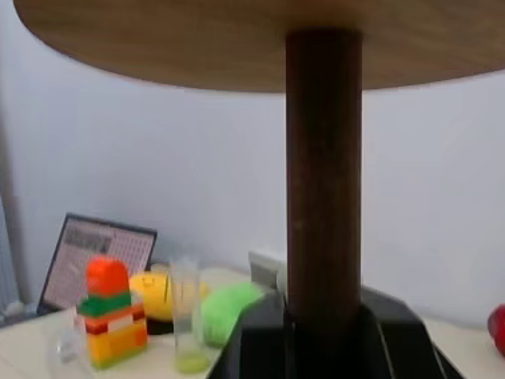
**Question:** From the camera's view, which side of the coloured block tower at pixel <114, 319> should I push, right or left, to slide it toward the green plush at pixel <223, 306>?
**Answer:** left

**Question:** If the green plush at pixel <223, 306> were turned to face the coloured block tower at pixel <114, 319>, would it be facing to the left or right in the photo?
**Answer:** left

